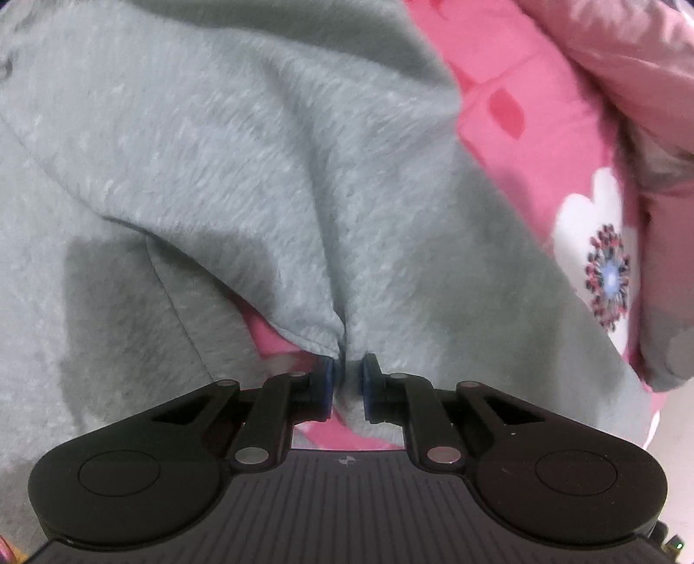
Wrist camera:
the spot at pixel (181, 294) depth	5.5 inches.
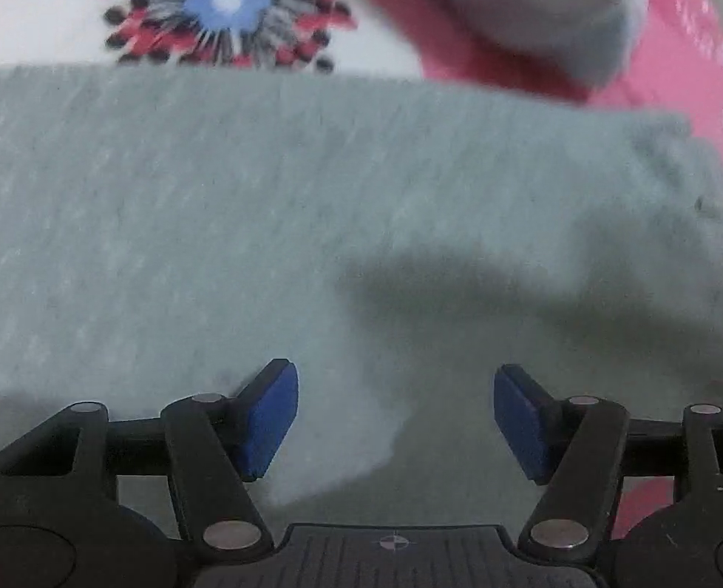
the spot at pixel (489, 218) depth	10.0 inches.
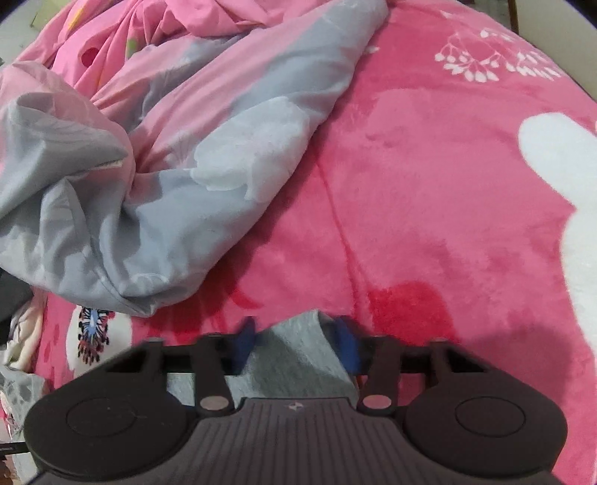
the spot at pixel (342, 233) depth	7.0 inches.
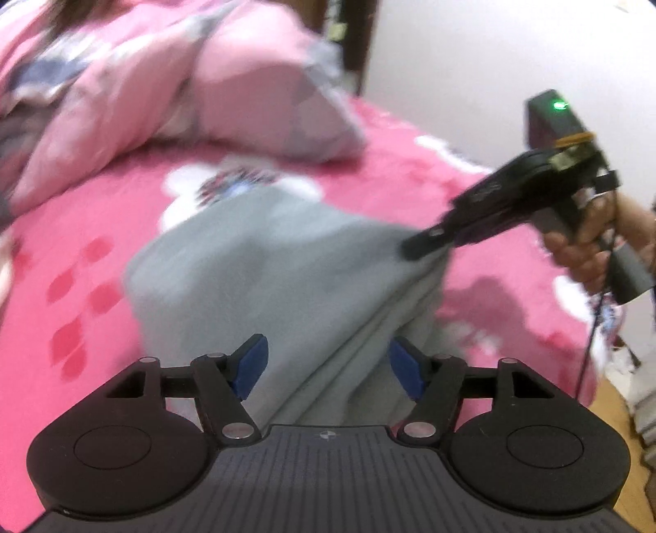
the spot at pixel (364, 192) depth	19.1 inches.
